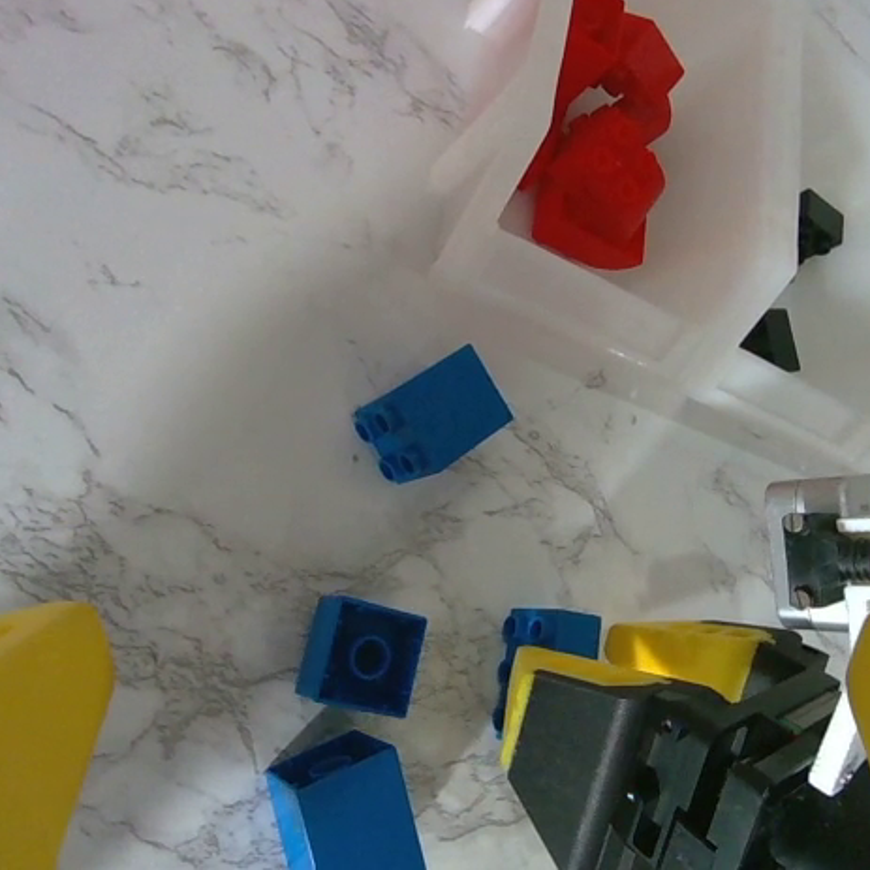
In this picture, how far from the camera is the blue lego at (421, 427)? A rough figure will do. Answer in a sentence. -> From the lens, the blue lego at (421, 427) is about 245 mm away.
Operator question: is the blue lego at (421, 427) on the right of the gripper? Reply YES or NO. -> NO.
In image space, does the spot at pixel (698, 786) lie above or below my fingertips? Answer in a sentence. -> The spot at pixel (698, 786) appears below the fingertips in the image.
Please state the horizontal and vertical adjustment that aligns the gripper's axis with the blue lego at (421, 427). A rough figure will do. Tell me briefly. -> Move 20 mm to the left and 51 mm down.
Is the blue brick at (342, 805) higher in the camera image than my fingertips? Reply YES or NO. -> NO.
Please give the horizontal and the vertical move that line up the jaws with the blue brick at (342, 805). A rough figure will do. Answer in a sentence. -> Pointing the fingers straight at the blue brick at (342, 805) calls for a shift of 38 mm to the left and 125 mm down.
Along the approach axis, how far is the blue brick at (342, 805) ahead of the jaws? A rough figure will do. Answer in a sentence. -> The forward distance from the fingertips along the approach axis to the blue brick at (342, 805) is 57 mm.
